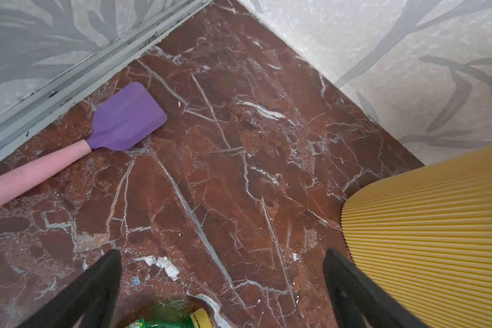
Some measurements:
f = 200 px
The horizontal and vertical correction to target the purple spatula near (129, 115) is 12.1cm to the left and 0.0cm up.
Only counting the approach direction, the pink handle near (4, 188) is forward of the fingertip plane by 10.3cm.
With respect to the fingers, the pink handle is located on the left.
The image puts the purple spatula at a depth of 27.3cm.
